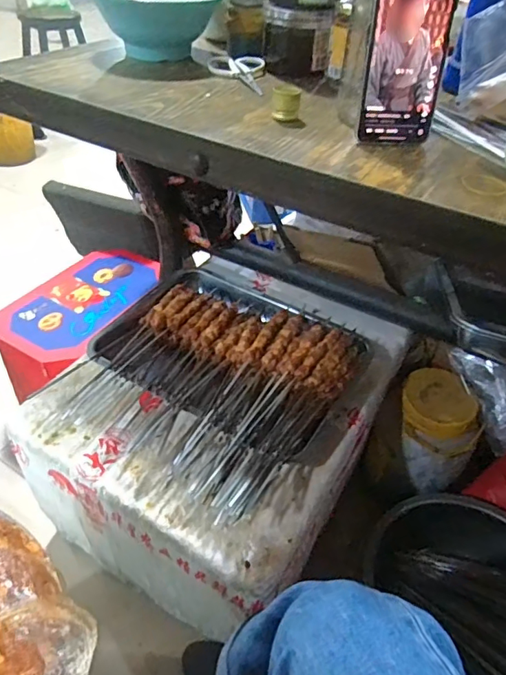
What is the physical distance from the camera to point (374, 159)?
0.462m

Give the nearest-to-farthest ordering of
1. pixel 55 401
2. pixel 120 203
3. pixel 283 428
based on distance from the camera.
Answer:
pixel 283 428 < pixel 55 401 < pixel 120 203

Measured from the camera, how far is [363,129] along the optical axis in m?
0.479

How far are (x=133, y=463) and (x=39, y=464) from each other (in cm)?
15.1

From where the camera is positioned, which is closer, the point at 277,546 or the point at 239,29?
the point at 277,546

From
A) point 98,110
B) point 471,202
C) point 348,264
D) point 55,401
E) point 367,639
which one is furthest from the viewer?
point 348,264

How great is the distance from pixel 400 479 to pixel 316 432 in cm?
28.7

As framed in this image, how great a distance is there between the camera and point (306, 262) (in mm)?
882

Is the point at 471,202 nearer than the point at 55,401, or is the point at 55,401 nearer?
the point at 471,202

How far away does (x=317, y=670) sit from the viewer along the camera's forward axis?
0.345 m

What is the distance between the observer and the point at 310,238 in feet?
2.710

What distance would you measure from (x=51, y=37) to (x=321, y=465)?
2.114 meters

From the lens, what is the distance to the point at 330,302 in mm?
900

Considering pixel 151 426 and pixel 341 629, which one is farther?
pixel 151 426

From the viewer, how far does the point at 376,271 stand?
0.786 metres

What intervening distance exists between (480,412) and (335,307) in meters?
0.298

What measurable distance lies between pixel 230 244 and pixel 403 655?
2.400 ft

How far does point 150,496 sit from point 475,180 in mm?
497

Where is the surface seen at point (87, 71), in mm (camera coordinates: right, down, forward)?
(-201, -323, 598)

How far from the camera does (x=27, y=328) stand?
0.916 meters

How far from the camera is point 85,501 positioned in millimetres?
666

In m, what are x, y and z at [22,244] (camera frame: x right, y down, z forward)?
(-0.683, -0.275, 1.456)

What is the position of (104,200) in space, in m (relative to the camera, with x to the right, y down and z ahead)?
(-0.325, -0.299, 1.075)
